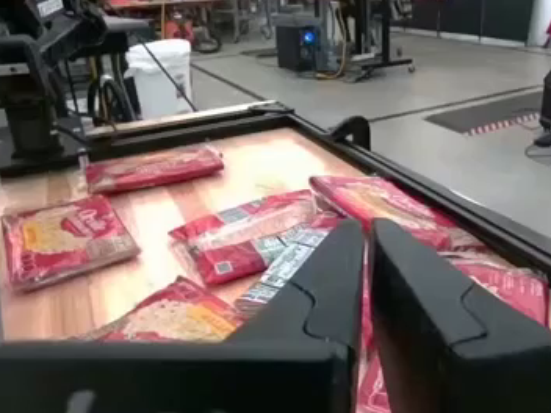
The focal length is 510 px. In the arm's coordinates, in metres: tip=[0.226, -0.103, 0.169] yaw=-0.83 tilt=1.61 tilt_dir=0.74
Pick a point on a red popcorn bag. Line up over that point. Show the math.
Red popcorn bag: at (69, 238)
Spot straight below the gripper: below the picture
Offset right in the picture ≈ -0.252 m
Offset up in the picture ≈ 0.331 m
Picture right, in the arm's axes = (cos(yaw), sin(yaw)) = (cos(-0.83), sin(-0.83)) = (0.675, -0.738)
Picture up, in the arm's axes = (-sin(yaw), cos(yaw)) = (0.738, 0.675)
Move = offset right × picture right + offset up × picture up = -0.252 × (0.675, -0.738) + 0.331 × (0.738, 0.675) = (0.074, 0.409) m
Goal = tip + move = (0.226, -0.103) + (0.074, 0.409) = (0.300, 0.306) m
Length of the move = √(0.074² + 0.409²) = 0.416 m
Already lined up (within 0.02 m)? 0.416 ≥ 0.02, so no
